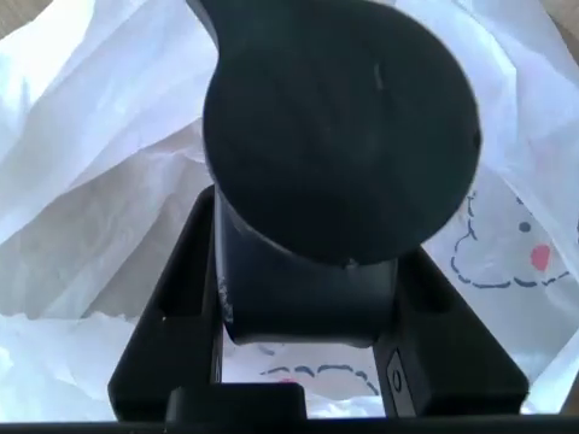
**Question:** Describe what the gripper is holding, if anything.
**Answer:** The gripper is holding a dark object with a large rounded top.

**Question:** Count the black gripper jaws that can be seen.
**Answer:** There are two black gripper jaws.

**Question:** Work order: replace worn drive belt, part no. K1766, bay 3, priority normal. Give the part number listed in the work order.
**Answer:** The part number is K1766.

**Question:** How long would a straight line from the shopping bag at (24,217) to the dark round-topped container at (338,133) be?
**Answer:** 22.1 centimetres

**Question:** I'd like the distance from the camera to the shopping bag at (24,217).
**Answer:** 21.2 centimetres

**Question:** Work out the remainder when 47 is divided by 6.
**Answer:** The remainder is 5.

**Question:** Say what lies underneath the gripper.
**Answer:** A crumpled white sheet or bag with a printed cartoon design lies underneath the gripper.

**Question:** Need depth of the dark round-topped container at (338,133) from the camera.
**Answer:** 6.0 centimetres

